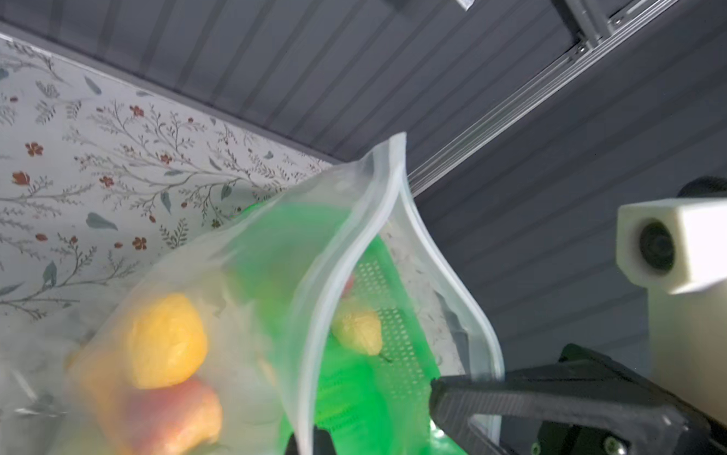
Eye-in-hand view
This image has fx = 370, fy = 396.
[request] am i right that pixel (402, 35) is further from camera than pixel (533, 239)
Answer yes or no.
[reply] no
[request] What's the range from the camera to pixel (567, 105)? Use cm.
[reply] about 77.9 cm
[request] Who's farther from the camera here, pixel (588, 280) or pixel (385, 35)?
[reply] pixel (588, 280)
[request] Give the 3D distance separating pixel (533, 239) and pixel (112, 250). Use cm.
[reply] about 72.4 cm
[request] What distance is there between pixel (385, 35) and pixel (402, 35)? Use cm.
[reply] about 3.0 cm
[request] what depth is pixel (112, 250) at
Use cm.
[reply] about 36.2 cm
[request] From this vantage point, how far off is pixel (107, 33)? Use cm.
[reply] about 46.3 cm
